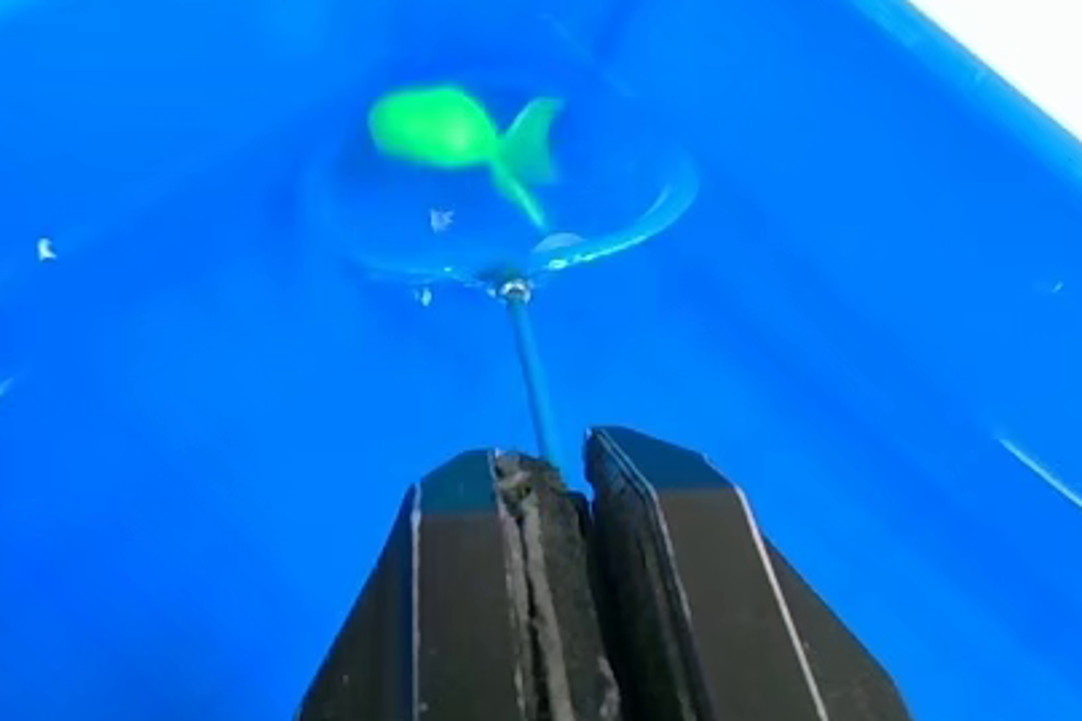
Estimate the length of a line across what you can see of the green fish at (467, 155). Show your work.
Actual size ≈ 3.4 cm
Edge pixels: (375, 146), (553, 165)
Apparent size = √((553 − 375)² + (165 − 146)²) = 179 px
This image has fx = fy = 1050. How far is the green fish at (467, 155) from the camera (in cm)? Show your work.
Distance from the camera = focal length × actual size ÷ apparent size = 1050 × 3.4 ÷ 179 = 19.9 cm
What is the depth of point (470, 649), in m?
0.06
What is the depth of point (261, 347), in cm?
17.9
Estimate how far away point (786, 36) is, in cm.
18.5
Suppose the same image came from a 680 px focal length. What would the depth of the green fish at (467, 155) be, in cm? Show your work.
Distance from the camera = focal length × actual size ÷ apparent size = 680 × 3.4 ÷ 179 = 12.9 cm
